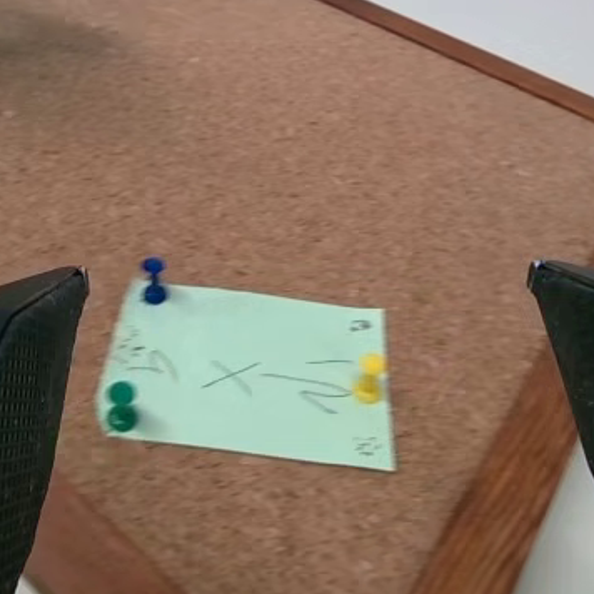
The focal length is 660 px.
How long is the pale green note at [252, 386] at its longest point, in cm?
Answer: 7.5 cm.
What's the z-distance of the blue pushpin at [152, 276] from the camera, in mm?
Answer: It's roughly 186 mm from the lens.
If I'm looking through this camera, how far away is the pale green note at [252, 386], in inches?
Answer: Close to 6.8 in.
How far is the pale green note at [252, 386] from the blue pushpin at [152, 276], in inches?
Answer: Roughly 1.6 in in a straight line.
